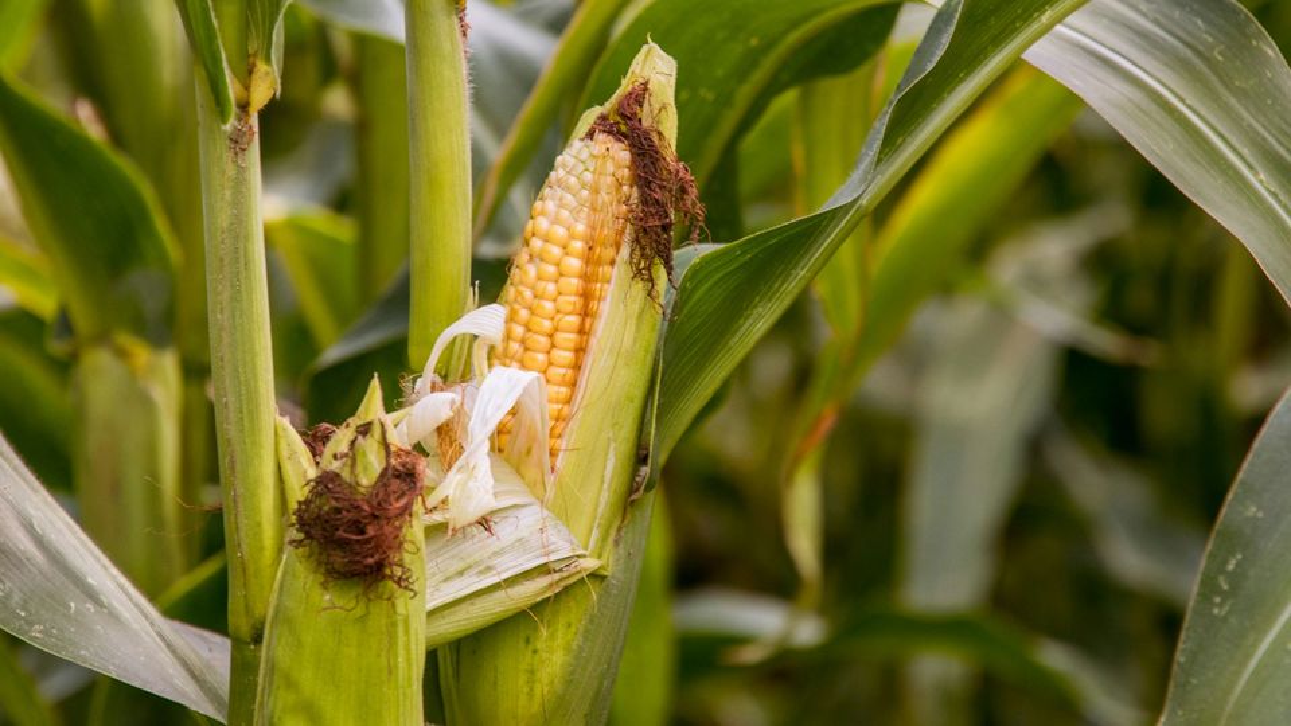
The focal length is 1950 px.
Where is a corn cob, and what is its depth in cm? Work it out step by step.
Pixel: (566, 266)
Edges: (553, 455), (601, 132)
Span in the image = √((601 - 553)² + (455 - 132)²) = 327 px
Actual span ≈ 13.0 cm
Depth = focal length × actual span / span in the image = 1950 × 13.0 / 327 = 77.5 cm
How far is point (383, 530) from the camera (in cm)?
72.3
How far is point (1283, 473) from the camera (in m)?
0.774
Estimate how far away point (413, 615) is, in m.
0.738
